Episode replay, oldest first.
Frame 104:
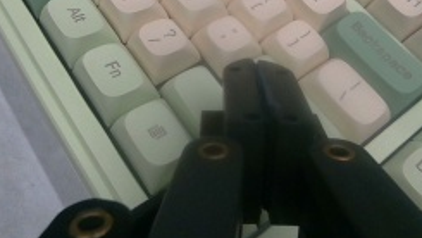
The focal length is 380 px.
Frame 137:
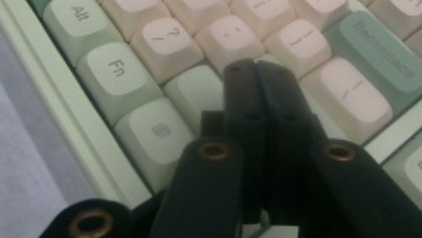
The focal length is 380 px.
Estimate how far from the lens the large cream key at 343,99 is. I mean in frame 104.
4.5 inches

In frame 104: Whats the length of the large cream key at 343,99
1.0 inches

